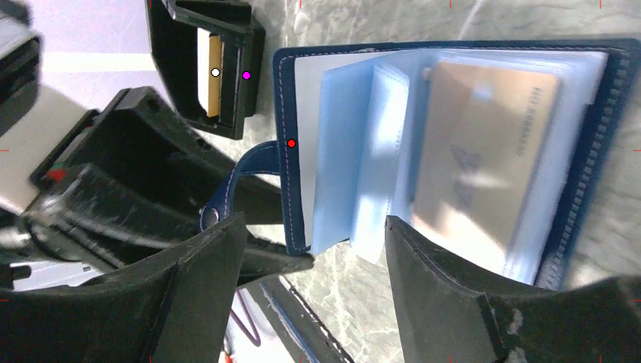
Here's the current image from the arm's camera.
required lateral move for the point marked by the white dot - Left
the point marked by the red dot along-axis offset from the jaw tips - 25 mm
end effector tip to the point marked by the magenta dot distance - 207 mm
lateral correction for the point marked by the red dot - Left 10 mm
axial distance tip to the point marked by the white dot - 190 mm
